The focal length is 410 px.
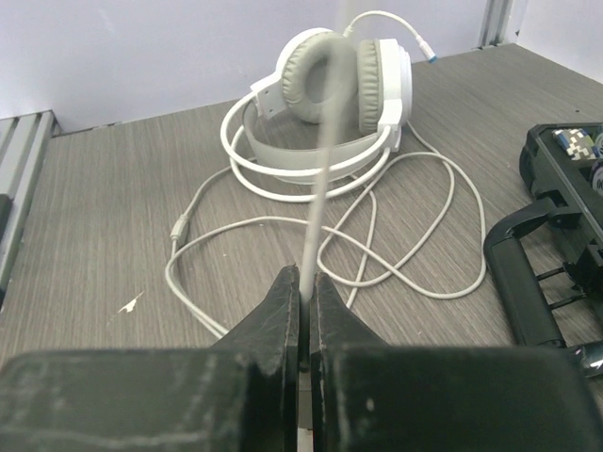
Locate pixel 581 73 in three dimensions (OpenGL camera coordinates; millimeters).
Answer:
(406, 220, -575)

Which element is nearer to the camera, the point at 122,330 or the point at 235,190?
the point at 122,330

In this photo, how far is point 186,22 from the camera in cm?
57.1

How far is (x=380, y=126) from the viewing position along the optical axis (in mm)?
390

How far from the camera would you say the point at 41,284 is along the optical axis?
0.341 metres

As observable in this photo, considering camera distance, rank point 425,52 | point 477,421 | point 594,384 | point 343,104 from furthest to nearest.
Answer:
point 343,104, point 425,52, point 594,384, point 477,421

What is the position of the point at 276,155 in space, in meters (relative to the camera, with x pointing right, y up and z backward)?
(-0.023, 0.067, -0.390)

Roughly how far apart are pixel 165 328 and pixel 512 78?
54.4 cm

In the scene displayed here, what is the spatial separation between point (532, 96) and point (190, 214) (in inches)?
17.64

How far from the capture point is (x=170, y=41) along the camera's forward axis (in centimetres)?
58.1

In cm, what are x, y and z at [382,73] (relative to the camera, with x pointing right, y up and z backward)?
(8.0, 15.0, -40.0)

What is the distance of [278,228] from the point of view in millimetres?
367

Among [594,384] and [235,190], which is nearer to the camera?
[594,384]

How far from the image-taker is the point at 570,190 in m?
0.294

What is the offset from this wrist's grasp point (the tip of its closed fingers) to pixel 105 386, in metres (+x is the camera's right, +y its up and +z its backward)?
(-0.017, 0.007, 0.116)

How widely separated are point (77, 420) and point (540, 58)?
72.8 centimetres

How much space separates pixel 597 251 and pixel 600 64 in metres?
0.440

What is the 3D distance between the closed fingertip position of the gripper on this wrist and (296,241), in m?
0.204

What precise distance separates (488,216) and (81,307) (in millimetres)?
347

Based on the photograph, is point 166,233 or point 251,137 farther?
point 251,137

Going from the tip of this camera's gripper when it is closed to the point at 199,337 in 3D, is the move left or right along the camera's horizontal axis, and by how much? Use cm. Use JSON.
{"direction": "left", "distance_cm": 7.4}

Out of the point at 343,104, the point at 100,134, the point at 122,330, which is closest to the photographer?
the point at 122,330

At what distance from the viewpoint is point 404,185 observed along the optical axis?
397 mm

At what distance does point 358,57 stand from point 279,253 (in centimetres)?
21.9

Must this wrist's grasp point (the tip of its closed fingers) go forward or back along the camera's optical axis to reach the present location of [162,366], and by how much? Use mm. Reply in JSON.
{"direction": "back", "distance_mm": 115}

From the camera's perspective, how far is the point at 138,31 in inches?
22.10

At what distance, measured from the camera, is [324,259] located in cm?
33.4
